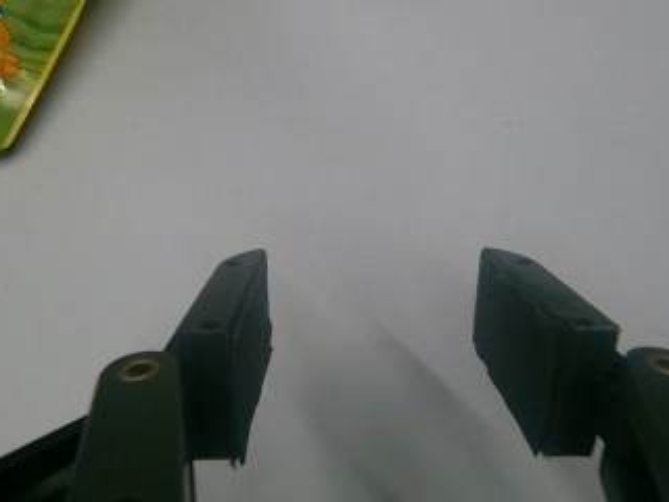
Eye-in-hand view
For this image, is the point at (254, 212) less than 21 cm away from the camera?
yes
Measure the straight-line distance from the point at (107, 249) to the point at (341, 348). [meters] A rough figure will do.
approximately 0.08 m
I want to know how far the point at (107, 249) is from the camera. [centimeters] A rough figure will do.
approximately 15 cm
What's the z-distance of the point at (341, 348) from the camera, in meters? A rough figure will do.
approximately 0.13 m
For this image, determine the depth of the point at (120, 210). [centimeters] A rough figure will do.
approximately 15 cm
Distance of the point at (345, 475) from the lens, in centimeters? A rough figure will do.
approximately 11 cm
